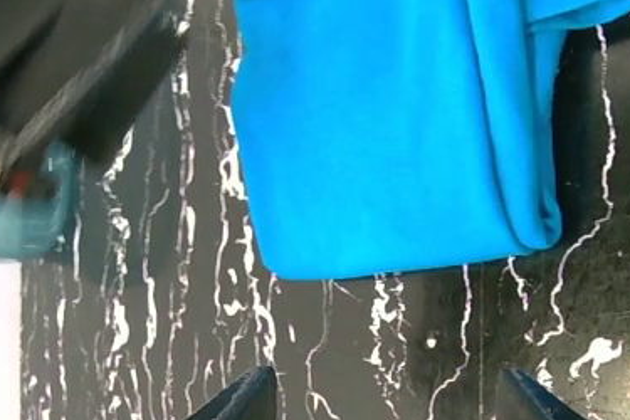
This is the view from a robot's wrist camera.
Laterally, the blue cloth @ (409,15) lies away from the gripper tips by 0.009 m right.
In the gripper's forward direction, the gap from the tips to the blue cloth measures 0.169 m.
